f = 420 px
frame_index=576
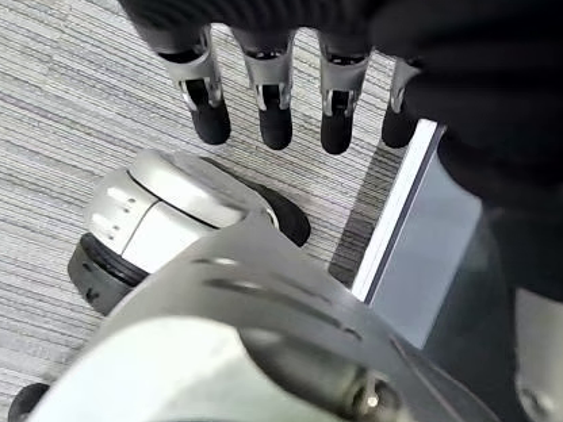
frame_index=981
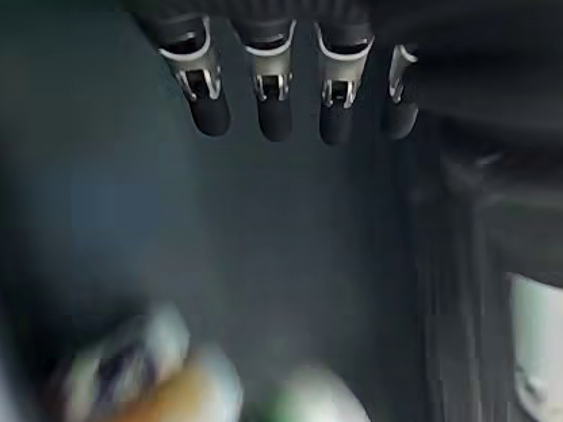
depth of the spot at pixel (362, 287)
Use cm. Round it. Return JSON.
{"result_cm": 44}

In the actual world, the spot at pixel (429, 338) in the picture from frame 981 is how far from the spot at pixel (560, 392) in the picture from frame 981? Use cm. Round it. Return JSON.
{"result_cm": 48}

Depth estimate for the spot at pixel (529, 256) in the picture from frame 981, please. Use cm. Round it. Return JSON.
{"result_cm": 6}

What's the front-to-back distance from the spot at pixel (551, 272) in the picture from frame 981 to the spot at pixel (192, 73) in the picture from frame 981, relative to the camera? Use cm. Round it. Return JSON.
{"result_cm": 9}

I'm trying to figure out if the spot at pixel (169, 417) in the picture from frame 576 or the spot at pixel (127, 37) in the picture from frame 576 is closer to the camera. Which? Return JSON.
{"result": "spot at pixel (169, 417) in the picture from frame 576"}

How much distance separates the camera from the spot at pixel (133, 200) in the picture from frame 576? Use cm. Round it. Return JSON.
{"result_cm": 24}

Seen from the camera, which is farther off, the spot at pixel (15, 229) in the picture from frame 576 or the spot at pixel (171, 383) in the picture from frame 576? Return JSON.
{"result": "spot at pixel (15, 229) in the picture from frame 576"}

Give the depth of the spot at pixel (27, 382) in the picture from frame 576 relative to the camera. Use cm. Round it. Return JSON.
{"result_cm": 61}

